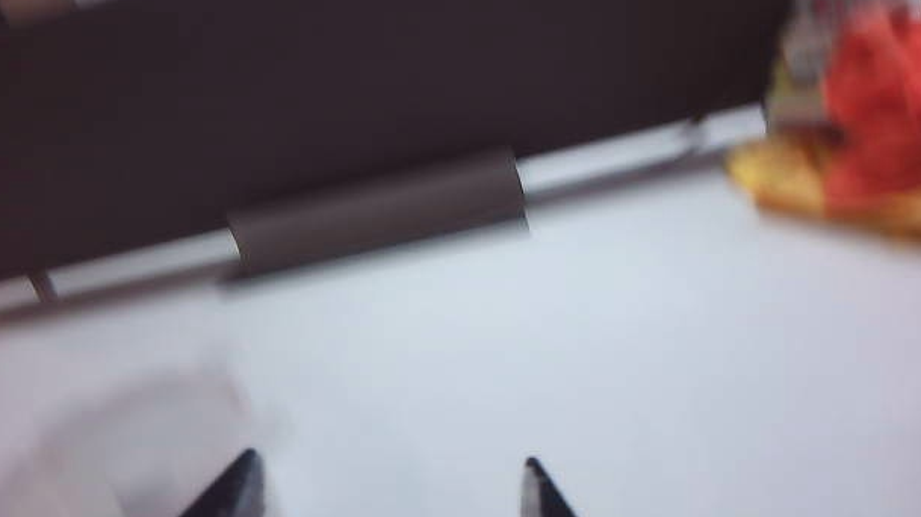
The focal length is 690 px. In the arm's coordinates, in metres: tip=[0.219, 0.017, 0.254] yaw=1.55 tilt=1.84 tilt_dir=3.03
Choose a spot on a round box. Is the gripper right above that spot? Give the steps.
Round box: at (97, 467)
Spot straight below the gripper: below the picture
Error right in the picture ≈ -0.283 m
Error up in the picture ≈ 0.296 m
Picture right, in the arm's axes = (cos(yaw), sin(yaw)) = (cos(1.55), sin(1.55)) = (0.021, 1.000)
Picture up, in the arm's axes = (-sin(yaw), cos(yaw)) = (-1.000, 0.021)
Move = error right × picture right + error up × picture up = -0.283 × (0.021, 1.000) + 0.296 × (-1.000, 0.021) = (-0.302, -0.277) m
Goal = tip + move = (0.219, 0.017) + (-0.302, -0.277) = (-0.083, -0.260) m
Distance to move = √((-0.302)² + (-0.277)²) = 0.410 m
Lined up (within 0.02 m)? 0.410 ≥ 0.02, so no
